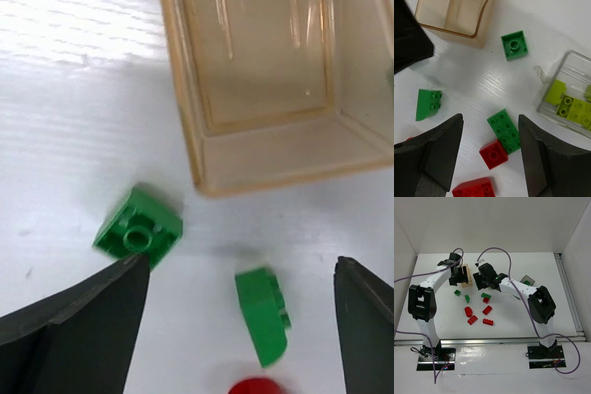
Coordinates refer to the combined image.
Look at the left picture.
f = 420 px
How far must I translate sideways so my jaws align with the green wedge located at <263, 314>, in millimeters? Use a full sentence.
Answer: The left/right gap between the gripper fingers and the green wedge located at <263, 314> measures 13 millimeters right.
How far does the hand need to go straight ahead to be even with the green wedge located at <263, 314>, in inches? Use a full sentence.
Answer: Depth-wise, along the approach, the green wedge located at <263, 314> lies in front of the fingers by 0.8 inches.
